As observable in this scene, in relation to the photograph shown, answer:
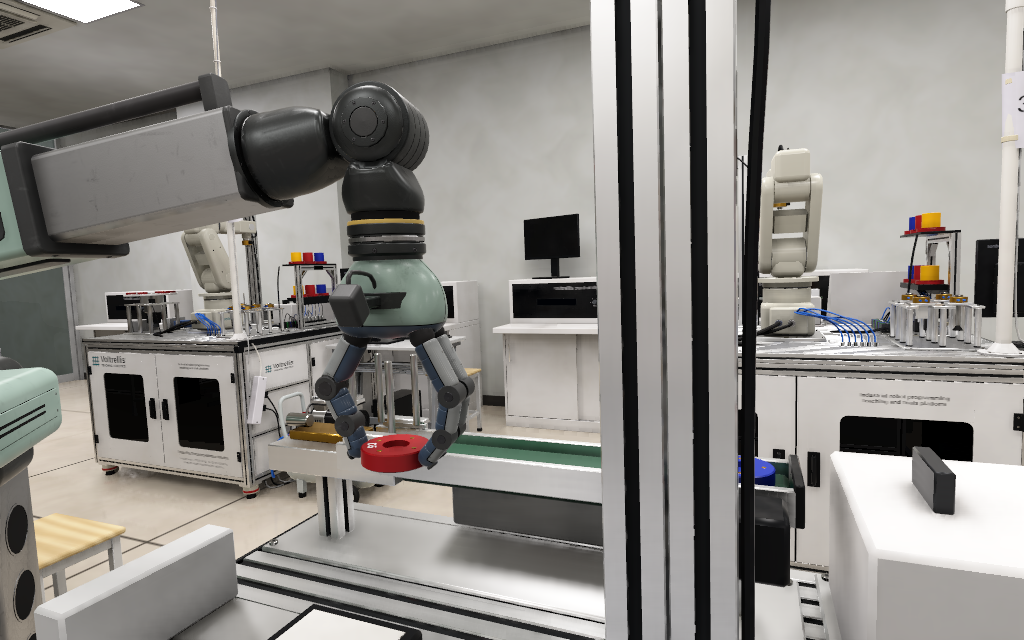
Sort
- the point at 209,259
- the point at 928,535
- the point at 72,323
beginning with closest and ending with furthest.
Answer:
the point at 928,535
the point at 209,259
the point at 72,323

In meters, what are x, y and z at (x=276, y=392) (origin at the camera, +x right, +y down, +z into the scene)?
(-1.310, 0.403, 3.169)

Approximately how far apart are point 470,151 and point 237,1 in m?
1.923

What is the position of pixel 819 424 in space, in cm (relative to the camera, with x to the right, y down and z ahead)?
(102.1, 34.7, 189.1)

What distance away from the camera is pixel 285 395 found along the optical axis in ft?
10.101

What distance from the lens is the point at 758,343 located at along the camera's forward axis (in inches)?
85.62

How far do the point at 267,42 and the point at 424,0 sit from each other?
1436mm

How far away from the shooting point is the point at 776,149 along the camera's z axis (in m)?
3.912

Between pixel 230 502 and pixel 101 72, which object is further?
pixel 101 72

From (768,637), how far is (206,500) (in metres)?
3.247

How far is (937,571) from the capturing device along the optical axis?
12.89 inches

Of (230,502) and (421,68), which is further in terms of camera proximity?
(421,68)

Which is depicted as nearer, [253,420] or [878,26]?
[253,420]

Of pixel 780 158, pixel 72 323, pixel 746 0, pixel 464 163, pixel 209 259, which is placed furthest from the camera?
pixel 72 323

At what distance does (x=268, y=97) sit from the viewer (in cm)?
529.7

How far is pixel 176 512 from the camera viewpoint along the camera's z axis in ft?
9.511

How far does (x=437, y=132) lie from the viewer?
4.914m

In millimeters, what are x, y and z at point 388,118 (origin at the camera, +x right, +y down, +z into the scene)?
(-88, -143, 404)

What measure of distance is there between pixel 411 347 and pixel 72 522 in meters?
1.759

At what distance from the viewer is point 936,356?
1.750 meters

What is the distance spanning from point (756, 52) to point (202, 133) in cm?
38.0

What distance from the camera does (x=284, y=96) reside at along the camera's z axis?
5.223 m

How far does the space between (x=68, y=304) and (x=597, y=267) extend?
340.14 inches
